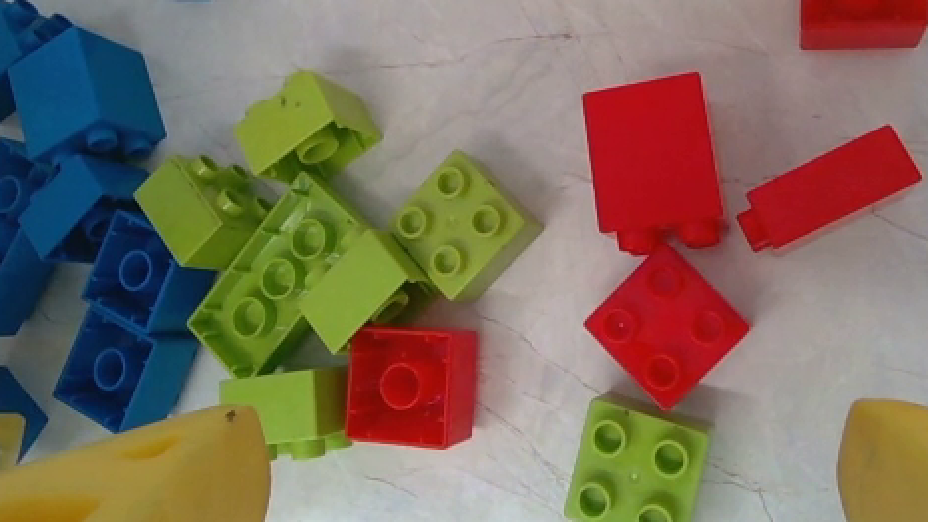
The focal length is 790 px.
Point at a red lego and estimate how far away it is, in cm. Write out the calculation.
Position in the image: (656, 178)
Edge pixels: (594, 173), (714, 157)
Size in pixels = √((714 - 594)² + (173 - 157)²) = 121 px
Real size ≈ 3.1 cm
Distance = focal length · real size / size in pixels = 790 · 3.1 / 121 = 20.2 cm
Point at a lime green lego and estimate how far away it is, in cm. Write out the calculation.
Position in the image: (638, 467)
Edge pixels: (576, 461), (697, 493)
Size in pixels = √((697 - 576)² + (493 - 461)²) = 125 px
Real size ≈ 3.2 cm
Distance = focal length · real size / size in pixels = 790 · 3.2 / 125 = 20.2 cm
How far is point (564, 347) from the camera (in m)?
0.230
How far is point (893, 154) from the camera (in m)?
0.186
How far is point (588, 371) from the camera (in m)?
0.227
